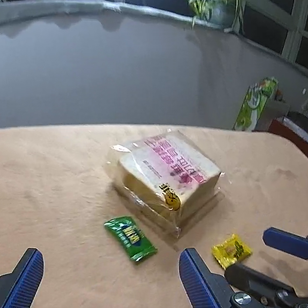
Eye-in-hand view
Range to point x=10, y=145 (millimetres)?
From the lens, point x=10, y=145 is about 258 millimeters away.
Is point x=132, y=28 nearer the camera than point x=288, y=146 is?
No
How far into the scene is point x=10, y=11, counting from the camera (millimetres)?
Point x=10, y=11 appears at a camera distance of 482 millimeters.
i need the depth for point x=158, y=241
Answer in millimetres.
Looking through the camera, point x=158, y=241 is about 199 millimeters away.
For this image, determine the depth of point x=102, y=262. Answer in millimetres.
From the lens, point x=102, y=262 is about 167 millimeters away.
Give me the depth of point x=47, y=44. Answer in millimetres.
Point x=47, y=44 appears at a camera distance of 587 millimeters.
How far would I have to move to get from point x=102, y=262 to point x=288, y=146 in a straight line (millimetres)?
The straight-line distance between point x=102, y=262 and point x=288, y=146 is 473 millimeters.
